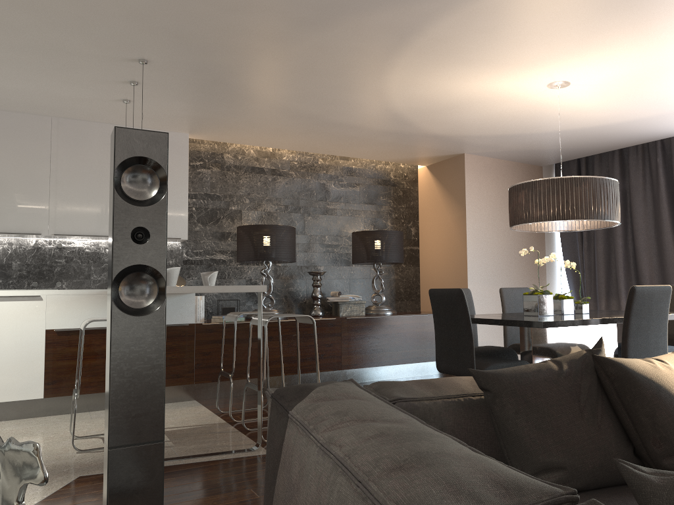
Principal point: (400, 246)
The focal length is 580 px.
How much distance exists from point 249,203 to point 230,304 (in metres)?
1.10

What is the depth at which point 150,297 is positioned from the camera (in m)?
1.09

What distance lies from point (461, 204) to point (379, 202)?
107 cm

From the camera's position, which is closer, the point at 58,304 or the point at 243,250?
the point at 58,304

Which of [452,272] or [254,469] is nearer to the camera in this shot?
[254,469]

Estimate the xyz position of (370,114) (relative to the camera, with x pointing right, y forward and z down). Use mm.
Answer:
(-260, 5073, -1163)

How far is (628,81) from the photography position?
4.36 meters

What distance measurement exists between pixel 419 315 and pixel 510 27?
3.67 metres

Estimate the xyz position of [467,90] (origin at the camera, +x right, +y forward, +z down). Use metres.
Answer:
(0.52, 4.50, -1.22)

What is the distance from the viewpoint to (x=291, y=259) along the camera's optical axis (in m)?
5.85

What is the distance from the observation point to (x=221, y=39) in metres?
3.53

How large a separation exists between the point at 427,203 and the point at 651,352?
4200 millimetres

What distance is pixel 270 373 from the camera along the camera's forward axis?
5.50 m

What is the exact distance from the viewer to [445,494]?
30.8 inches

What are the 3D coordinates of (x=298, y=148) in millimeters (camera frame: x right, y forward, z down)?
(-1101, 6245, -1063)

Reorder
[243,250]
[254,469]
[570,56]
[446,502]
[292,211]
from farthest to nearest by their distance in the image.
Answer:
[292,211] → [243,250] → [570,56] → [254,469] → [446,502]

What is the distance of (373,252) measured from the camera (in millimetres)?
6348

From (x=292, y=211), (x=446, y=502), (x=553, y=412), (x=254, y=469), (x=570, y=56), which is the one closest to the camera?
(x=446, y=502)

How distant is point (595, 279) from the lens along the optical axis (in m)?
6.95

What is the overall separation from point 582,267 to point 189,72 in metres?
5.04

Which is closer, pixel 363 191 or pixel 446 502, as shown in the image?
pixel 446 502

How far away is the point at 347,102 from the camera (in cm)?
476

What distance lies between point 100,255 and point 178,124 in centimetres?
144
